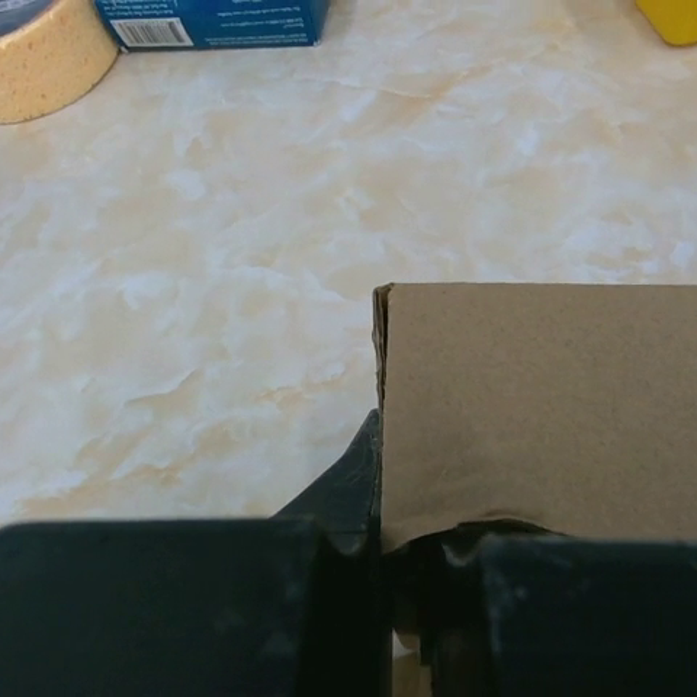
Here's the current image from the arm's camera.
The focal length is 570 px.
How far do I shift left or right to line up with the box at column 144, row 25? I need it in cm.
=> Just about 13.8 cm to the left.
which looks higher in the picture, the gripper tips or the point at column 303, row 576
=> The gripper tips are higher in the picture.
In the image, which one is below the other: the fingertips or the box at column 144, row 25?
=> The fingertips appear below the box at column 144, row 25 in the image.
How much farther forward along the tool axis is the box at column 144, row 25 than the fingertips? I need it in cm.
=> I'd say 23.5 cm.
